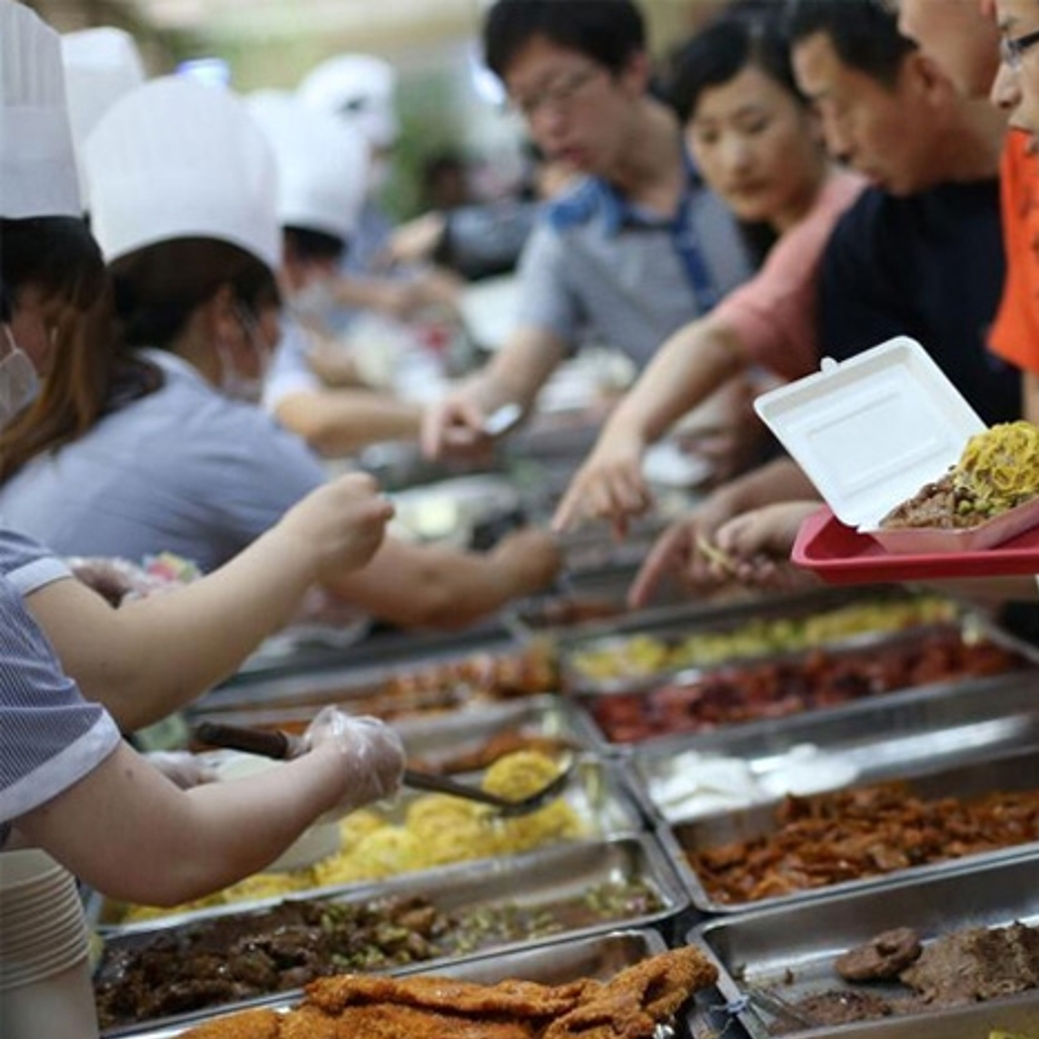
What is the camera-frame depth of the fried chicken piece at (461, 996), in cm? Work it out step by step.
Edge pixels: (306, 992), (575, 999)
True size parallel to the image plane ≈ 29.8 cm
Apparent size = sqrt((575 - 306)^2 + (999 - 992)^2) = 269 px
Focal length ≈ 1700 px
Distance = focal length * true size / apparent size = 1700 * 29.8 / 269 = 188.3 cm
